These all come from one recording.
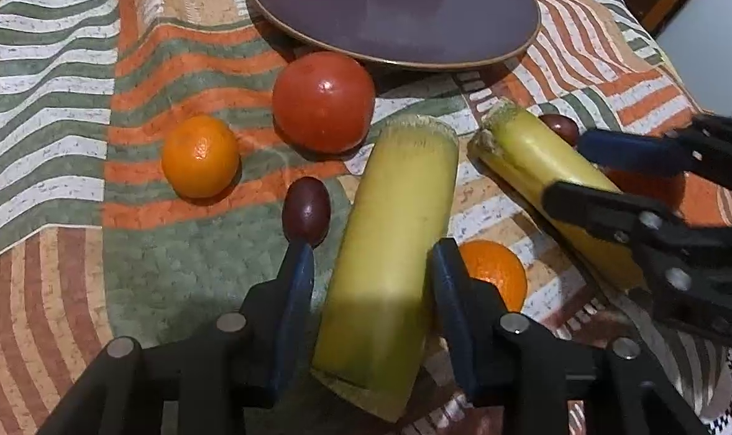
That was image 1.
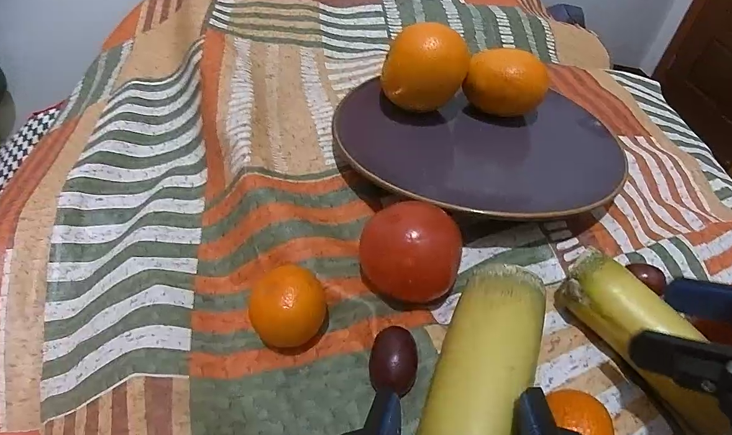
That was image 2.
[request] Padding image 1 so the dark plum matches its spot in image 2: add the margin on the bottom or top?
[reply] top
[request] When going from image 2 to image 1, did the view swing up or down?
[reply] down
